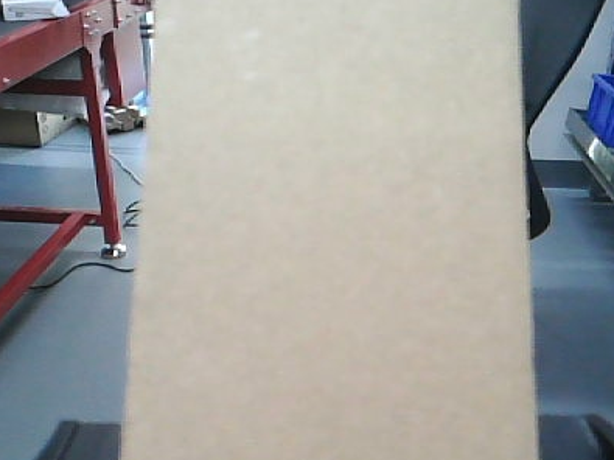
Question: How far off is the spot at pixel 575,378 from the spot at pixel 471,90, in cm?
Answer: Approx. 199.2 centimetres.

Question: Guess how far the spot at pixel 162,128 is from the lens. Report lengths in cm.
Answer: Approx. 8.7 centimetres.

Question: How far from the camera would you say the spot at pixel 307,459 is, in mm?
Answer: Approx. 78 millimetres.

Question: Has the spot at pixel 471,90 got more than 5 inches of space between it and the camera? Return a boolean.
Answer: False

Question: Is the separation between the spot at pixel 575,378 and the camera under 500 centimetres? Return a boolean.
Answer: True

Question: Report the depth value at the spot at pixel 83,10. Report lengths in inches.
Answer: Approx. 87.3 inches.

